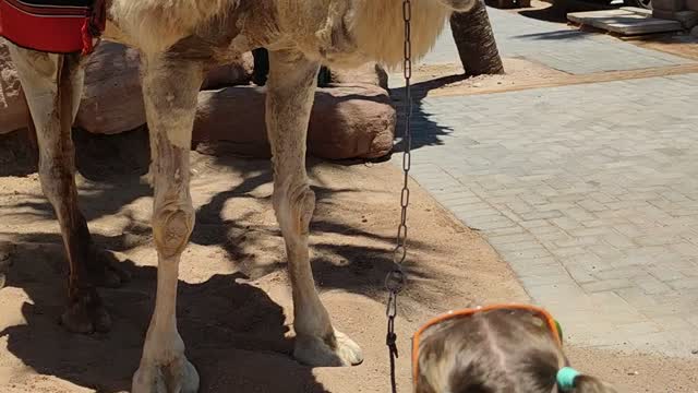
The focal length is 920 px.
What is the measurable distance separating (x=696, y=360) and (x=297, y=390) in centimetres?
193

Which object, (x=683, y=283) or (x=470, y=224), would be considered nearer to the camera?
(x=683, y=283)

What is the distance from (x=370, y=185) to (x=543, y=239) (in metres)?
1.63

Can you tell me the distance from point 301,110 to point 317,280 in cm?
138

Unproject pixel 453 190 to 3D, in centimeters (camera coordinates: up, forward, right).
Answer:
(5, 690, 78)

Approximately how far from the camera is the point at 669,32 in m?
13.9

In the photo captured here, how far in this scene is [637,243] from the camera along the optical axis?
5.69m

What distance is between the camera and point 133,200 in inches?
249

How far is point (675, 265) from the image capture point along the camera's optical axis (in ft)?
17.6

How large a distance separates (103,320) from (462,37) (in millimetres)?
7775

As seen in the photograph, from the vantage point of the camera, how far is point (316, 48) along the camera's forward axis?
304 centimetres

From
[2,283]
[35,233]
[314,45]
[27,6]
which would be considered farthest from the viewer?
[35,233]

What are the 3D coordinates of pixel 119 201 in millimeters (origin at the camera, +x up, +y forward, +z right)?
(-34, 6277, -1572)

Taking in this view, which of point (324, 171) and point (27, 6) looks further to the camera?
point (324, 171)

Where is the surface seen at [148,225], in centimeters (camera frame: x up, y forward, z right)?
(-18, 581, -127)

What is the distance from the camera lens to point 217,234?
572 centimetres

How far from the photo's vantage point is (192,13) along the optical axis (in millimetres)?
3180

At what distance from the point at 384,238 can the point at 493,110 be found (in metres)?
4.09

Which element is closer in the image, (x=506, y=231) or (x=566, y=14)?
(x=506, y=231)

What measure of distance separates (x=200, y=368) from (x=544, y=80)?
805 cm

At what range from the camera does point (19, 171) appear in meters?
6.71

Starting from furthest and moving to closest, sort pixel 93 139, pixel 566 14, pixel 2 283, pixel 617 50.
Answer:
pixel 566 14 → pixel 617 50 → pixel 93 139 → pixel 2 283

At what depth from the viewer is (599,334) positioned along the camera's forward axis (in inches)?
179
